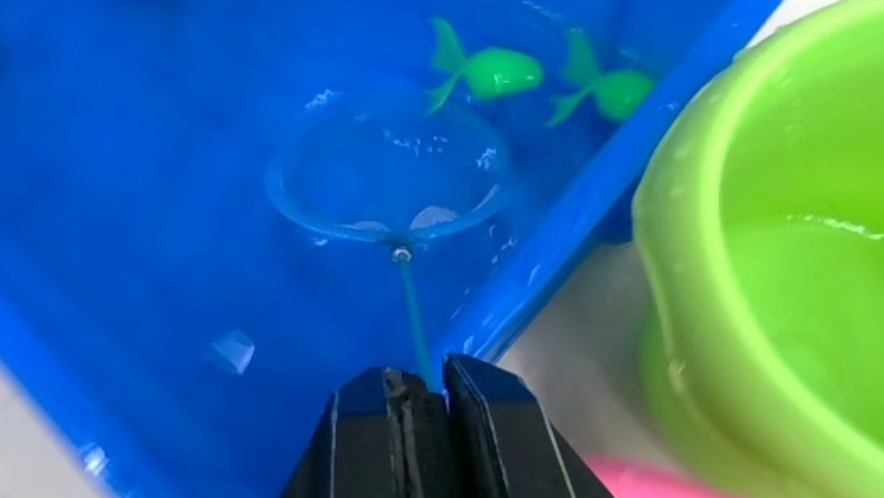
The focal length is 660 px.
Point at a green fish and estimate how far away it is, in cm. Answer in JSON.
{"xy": [495, 71], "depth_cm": 21.4}
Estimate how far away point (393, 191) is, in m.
0.205
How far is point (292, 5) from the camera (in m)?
0.245
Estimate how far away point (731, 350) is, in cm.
10.9
